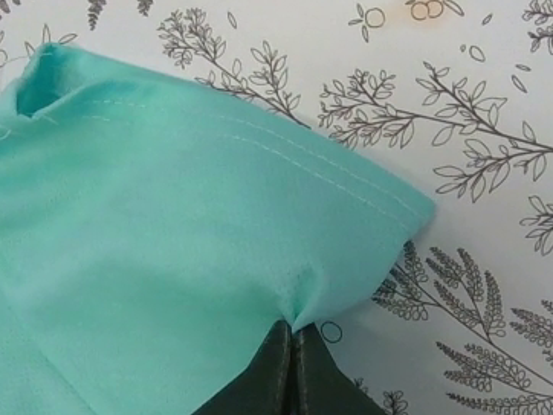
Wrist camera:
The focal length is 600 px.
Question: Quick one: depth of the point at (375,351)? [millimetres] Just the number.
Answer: 164

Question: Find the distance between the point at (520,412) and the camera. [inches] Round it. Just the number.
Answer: 6

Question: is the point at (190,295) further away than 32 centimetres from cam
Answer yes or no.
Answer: no

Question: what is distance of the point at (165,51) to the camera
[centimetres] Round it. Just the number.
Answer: 19

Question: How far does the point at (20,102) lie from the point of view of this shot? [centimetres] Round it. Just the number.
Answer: 20

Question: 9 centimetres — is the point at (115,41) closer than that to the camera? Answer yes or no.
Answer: no

